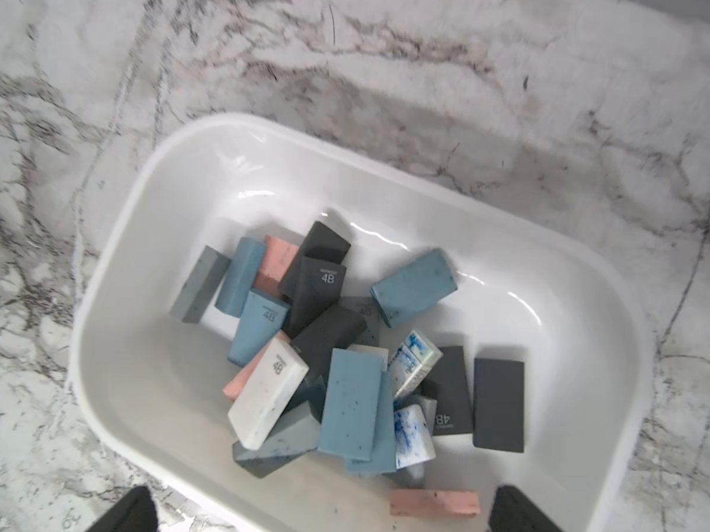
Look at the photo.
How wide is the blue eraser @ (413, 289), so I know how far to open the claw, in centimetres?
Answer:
Approximately 2.6 cm.
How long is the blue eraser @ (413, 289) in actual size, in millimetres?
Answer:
It measures roughly 45 mm.
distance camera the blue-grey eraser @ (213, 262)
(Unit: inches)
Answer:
About 9.3 in from the camera.
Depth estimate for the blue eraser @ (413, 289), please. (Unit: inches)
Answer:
It's roughly 8.8 in from the lens.
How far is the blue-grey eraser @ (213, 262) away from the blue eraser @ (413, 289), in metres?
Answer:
0.118 m or so.
